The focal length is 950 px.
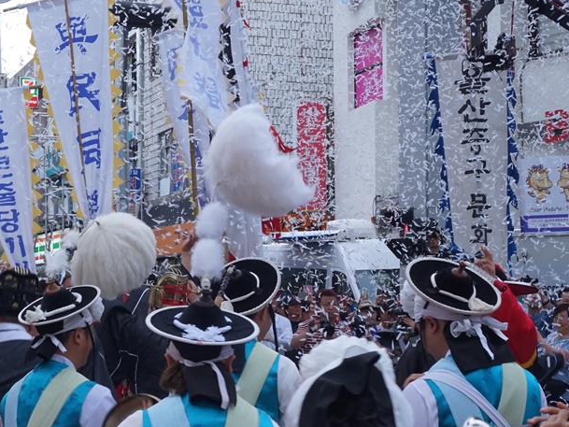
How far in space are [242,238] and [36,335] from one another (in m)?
1.61

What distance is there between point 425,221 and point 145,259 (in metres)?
6.77

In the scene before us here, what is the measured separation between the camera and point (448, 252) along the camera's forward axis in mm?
10571

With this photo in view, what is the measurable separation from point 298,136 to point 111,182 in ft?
45.7

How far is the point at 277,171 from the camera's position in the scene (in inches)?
191

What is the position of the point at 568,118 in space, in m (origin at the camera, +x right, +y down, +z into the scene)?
(3.90, -1.30, 13.44)

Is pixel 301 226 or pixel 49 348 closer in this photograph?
pixel 49 348

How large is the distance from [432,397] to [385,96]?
634 inches

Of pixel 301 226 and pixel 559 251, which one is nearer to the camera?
pixel 559 251

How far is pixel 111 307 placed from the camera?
526 centimetres

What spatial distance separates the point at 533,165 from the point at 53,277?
845 cm

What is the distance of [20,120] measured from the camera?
7.73 m

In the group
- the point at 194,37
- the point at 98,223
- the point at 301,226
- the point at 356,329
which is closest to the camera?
the point at 98,223

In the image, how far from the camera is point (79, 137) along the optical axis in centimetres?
711

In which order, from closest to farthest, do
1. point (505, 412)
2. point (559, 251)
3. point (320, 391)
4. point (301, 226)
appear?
point (320, 391), point (505, 412), point (559, 251), point (301, 226)

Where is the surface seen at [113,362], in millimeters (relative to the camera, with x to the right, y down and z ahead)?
(-950, 830, 5222)

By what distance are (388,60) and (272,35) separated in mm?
4544

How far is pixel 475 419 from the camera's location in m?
2.36

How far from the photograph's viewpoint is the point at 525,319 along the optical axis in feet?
13.2

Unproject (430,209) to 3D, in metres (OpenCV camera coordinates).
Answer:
(1.76, -0.04, 11.69)

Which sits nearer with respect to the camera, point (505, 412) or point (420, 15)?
point (505, 412)

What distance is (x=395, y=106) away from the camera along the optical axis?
18.8m

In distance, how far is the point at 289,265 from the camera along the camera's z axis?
13630mm
